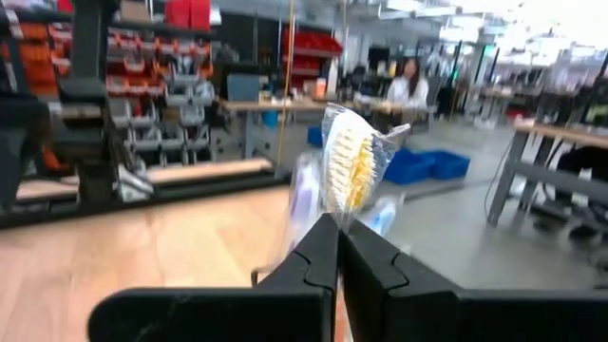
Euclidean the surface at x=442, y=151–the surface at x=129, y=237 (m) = 3.45
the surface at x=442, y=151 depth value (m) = 3.39
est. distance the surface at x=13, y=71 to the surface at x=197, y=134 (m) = 1.11
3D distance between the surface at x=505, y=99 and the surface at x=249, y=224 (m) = 5.60
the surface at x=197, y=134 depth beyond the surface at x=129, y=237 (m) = 1.68
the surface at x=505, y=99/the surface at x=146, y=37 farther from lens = surface at x=505, y=99
